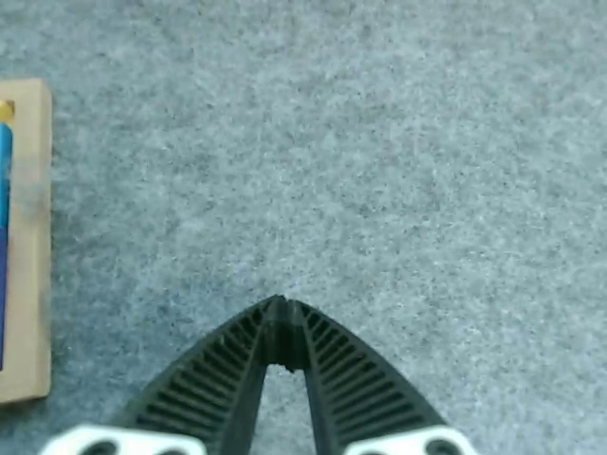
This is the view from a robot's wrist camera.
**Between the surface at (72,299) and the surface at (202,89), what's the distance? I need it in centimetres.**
around 9.6 cm

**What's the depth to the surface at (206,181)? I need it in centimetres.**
around 16.7 cm

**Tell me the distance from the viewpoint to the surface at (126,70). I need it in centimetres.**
around 18.2 cm

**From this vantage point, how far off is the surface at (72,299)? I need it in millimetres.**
around 150 mm

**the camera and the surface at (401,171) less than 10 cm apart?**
no

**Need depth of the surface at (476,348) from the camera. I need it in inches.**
around 6.0 in

